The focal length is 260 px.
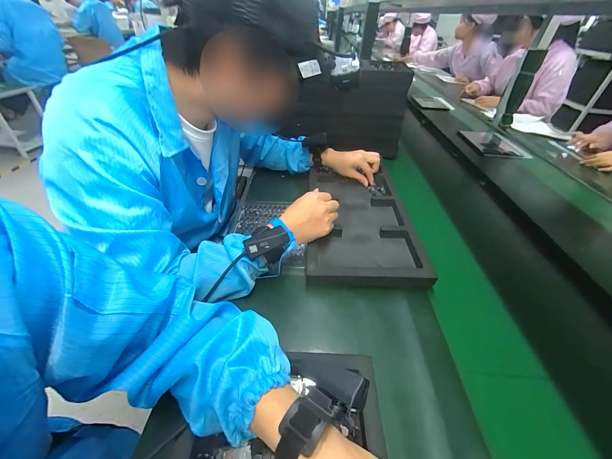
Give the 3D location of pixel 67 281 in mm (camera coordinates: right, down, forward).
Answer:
(-195, 43, 216)

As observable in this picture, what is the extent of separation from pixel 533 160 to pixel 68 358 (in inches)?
52.17

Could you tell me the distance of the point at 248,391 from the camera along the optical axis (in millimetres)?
252

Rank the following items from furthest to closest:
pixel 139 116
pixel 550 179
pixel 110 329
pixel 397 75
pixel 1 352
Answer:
pixel 550 179 → pixel 397 75 → pixel 139 116 → pixel 110 329 → pixel 1 352

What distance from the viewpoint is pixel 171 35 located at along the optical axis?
372 millimetres

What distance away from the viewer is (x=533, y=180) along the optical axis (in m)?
0.909

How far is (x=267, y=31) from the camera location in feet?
1.175

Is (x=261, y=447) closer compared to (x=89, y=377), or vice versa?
(x=89, y=377)

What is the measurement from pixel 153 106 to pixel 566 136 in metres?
1.591

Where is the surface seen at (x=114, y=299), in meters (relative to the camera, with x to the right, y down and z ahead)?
(-0.187, 0.068, 0.257)

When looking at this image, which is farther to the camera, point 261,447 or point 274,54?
point 274,54

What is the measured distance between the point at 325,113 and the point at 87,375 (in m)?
0.824

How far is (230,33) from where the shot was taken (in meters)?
0.358

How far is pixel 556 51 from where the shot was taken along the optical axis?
143.0cm

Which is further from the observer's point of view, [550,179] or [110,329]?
[550,179]

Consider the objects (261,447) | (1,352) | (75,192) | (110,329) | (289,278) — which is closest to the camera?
(1,352)

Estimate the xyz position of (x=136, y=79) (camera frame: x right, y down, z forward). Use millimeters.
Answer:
(-248, -220, 386)

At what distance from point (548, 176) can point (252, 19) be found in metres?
1.066

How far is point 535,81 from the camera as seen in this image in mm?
1520

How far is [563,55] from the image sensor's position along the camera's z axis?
4.650 feet

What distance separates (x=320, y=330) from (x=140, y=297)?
9.94 inches

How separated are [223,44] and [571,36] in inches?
79.50

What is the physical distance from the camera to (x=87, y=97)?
13.02 inches
